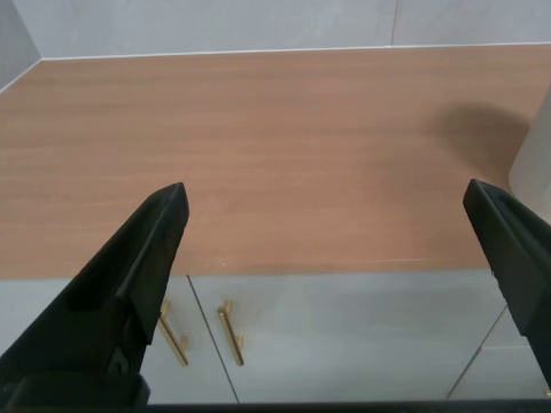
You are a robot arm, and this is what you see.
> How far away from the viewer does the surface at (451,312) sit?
Around 49.0 cm.
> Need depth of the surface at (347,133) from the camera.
Maybe 58.4 cm.
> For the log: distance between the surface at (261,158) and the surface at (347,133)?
roughly 14.7 cm
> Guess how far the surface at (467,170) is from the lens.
Roughly 49.9 cm.
